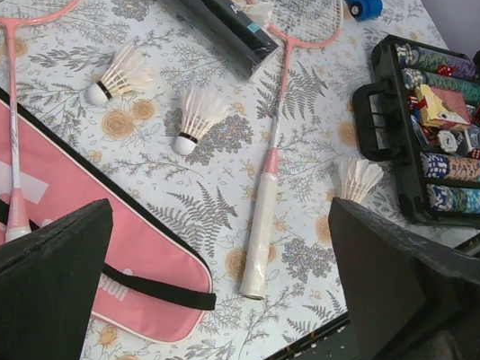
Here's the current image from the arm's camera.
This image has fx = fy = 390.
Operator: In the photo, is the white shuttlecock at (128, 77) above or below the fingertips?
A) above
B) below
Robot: A
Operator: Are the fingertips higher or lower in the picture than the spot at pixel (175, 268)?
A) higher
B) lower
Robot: A
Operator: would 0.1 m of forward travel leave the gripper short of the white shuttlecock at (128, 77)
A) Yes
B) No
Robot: A
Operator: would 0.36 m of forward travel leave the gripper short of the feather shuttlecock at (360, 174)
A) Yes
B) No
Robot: B
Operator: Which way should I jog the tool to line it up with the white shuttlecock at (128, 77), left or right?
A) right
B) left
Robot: B
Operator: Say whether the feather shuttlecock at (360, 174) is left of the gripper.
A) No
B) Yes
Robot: A
